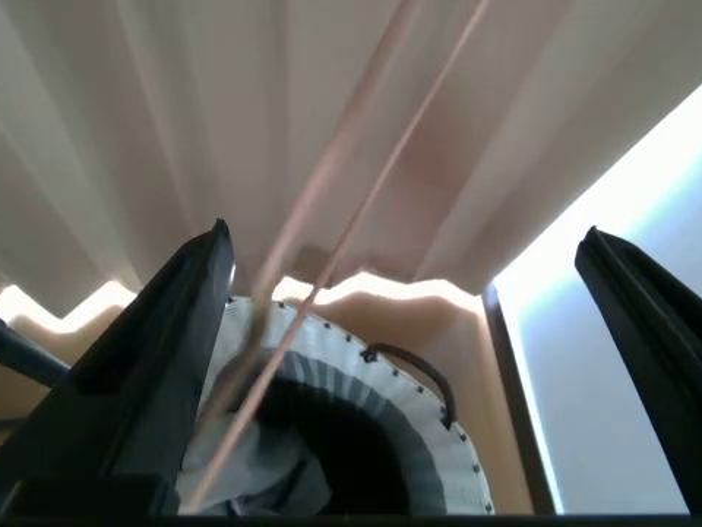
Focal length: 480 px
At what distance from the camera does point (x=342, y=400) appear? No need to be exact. Point (x=342, y=400) sits about 33 in away.
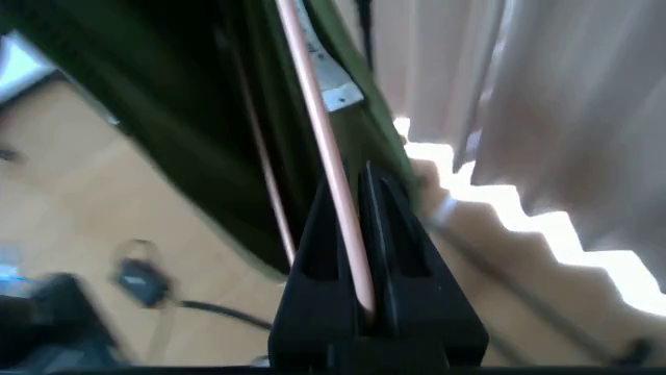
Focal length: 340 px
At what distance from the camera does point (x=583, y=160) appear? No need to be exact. Point (x=583, y=160) sits about 30 in away.
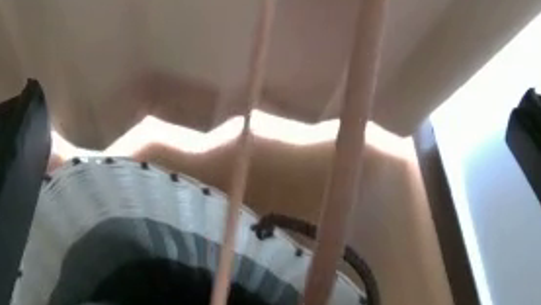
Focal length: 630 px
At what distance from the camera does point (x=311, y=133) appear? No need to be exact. Point (x=311, y=133) sits about 46 in away.
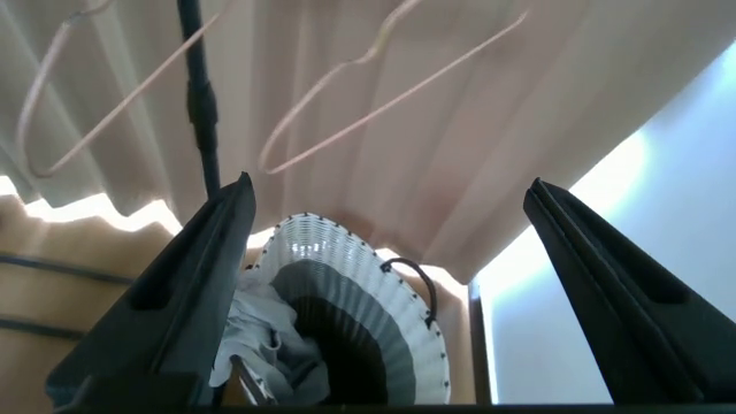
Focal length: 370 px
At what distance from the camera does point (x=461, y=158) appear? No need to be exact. Point (x=461, y=158) sits about 37 in away.
